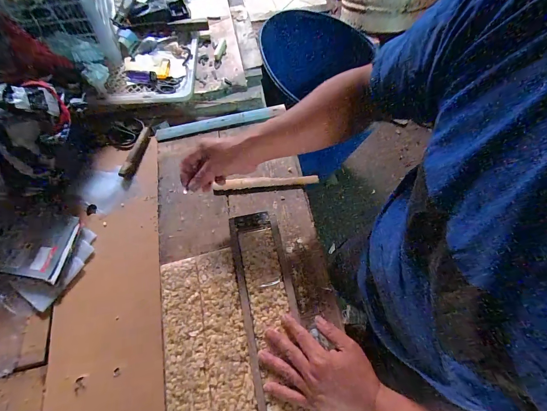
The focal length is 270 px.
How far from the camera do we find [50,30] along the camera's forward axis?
66.0 centimetres

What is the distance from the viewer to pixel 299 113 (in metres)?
0.432

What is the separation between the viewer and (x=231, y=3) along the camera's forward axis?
1.008 m

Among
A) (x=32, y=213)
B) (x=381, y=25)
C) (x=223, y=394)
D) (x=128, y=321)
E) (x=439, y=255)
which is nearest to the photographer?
(x=439, y=255)

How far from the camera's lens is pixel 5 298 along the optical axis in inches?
21.47

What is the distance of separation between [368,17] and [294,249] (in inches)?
65.49

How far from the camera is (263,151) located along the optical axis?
446 mm

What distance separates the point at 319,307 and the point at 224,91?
60.5 cm

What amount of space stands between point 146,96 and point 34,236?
0.420m

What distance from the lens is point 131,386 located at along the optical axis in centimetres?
49.0

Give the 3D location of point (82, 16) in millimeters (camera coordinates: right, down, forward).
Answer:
(-472, -464, 658)

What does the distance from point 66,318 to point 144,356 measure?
0.176 meters

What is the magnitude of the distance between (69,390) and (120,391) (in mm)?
88

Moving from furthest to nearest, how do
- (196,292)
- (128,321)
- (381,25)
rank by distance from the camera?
(381,25) > (128,321) > (196,292)

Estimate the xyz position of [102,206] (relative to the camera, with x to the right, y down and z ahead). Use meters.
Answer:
(-0.395, 0.003, 0.627)

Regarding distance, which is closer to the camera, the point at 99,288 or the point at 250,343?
the point at 250,343

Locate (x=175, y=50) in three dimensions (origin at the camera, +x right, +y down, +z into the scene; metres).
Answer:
(-0.295, -0.465, 0.808)

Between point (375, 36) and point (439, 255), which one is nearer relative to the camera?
point (439, 255)

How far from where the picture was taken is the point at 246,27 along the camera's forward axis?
883 millimetres

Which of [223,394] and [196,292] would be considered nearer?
[223,394]

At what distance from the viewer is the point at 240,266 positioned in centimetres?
47.9

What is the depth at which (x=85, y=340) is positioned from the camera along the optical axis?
0.514 m

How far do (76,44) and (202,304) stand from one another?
2.501 feet
